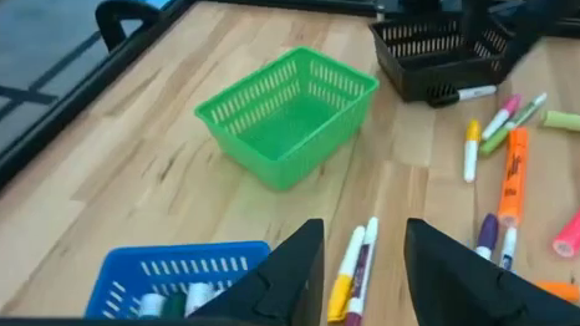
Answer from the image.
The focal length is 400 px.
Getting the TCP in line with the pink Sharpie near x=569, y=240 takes 184mm right and 110mm down.
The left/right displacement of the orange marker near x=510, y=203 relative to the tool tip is 146mm right.
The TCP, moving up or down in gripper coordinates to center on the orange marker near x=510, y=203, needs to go 92mm down.
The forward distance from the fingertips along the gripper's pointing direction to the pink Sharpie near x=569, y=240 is 191mm.
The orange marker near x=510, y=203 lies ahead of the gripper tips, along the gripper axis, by 223mm.
